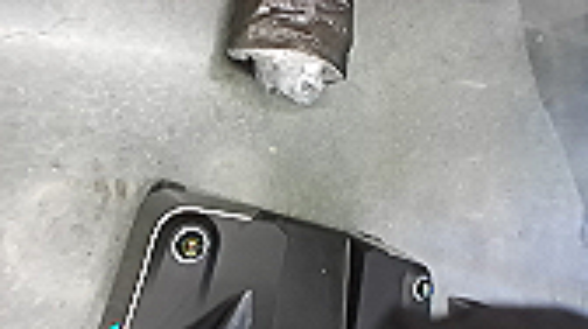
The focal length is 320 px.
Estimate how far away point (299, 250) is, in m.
0.64
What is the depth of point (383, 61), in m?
1.09
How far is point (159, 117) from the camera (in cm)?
75.2
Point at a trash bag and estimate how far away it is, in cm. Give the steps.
Location: (292, 29)
Opposite edges: (225, 52), (348, 52)
Size in the image = 348 − 225 = 123 px
True size ≈ 28.6 cm
Distance from the camera = focal length × true size / size in the image = 320 × 28.6 / 123 = 74.4 cm
